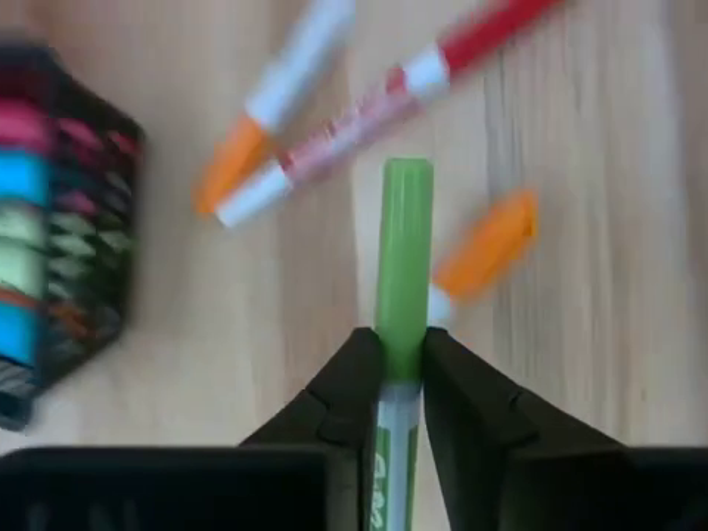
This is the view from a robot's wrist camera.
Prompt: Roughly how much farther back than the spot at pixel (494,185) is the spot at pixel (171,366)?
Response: About 0.041 m.

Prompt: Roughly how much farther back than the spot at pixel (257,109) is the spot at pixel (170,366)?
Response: About 0.032 m.

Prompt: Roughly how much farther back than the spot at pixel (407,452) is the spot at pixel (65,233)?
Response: About 0.046 m.

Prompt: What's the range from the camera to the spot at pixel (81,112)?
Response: About 0.143 m.

